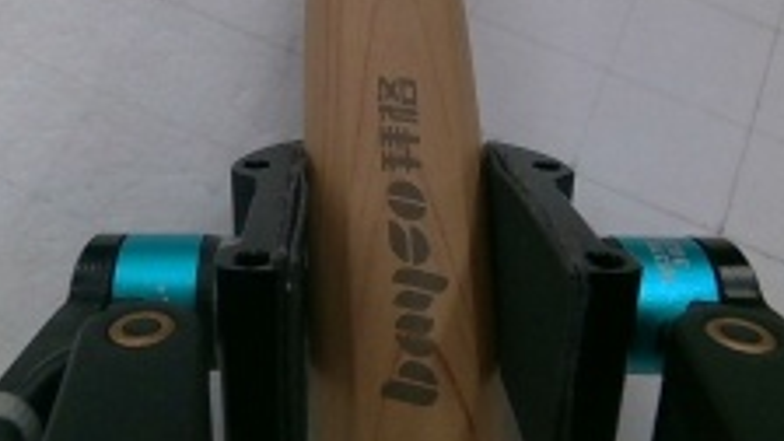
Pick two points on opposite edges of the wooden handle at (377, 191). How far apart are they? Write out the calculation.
Physical size ≈ 1.8 cm
Edge pixels: (313, 195), (477, 186)
Size in pixels = √((477 - 313)² + (195 - 186)²) = 164 px
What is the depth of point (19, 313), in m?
0.108
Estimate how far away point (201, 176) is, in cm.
11.6
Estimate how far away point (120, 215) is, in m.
0.114
